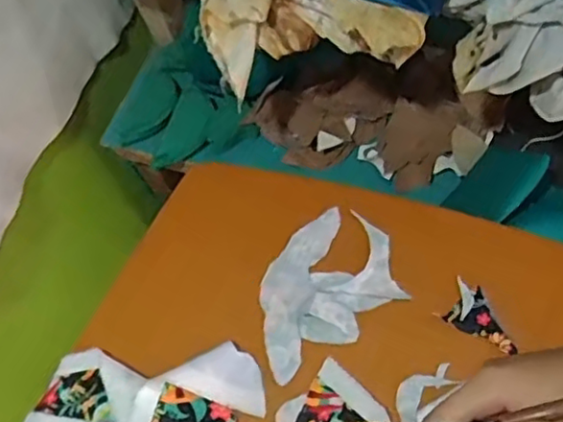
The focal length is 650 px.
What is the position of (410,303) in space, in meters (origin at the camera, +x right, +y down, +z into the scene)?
(0.128, 0.091, 0.621)

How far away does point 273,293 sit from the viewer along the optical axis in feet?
2.16

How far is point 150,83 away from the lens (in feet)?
3.17

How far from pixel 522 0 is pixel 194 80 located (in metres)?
0.53

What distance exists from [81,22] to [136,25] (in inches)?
4.50

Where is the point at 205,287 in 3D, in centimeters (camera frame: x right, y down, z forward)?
(-7.9, 8.3, 71.5)

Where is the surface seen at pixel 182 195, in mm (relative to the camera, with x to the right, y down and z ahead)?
(-105, -17, 736)

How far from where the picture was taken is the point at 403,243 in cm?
65.6

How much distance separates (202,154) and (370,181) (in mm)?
239

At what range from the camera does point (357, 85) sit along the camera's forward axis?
34.40 inches

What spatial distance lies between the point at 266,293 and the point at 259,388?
9.8 centimetres

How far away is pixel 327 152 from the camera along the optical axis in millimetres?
848

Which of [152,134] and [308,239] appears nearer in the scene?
[308,239]

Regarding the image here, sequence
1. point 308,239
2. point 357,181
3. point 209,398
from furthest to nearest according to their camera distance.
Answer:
point 357,181, point 308,239, point 209,398

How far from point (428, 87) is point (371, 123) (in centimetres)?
8.9

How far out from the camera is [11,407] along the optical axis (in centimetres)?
98.2

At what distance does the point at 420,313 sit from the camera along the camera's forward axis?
0.61 m

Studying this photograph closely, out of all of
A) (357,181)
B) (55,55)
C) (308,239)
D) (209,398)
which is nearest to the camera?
(209,398)

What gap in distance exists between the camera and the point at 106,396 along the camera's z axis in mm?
632

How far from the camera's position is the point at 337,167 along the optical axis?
84.4 centimetres

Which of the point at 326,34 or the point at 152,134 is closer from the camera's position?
the point at 326,34

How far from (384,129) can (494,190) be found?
0.559ft

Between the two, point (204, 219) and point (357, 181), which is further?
point (357, 181)
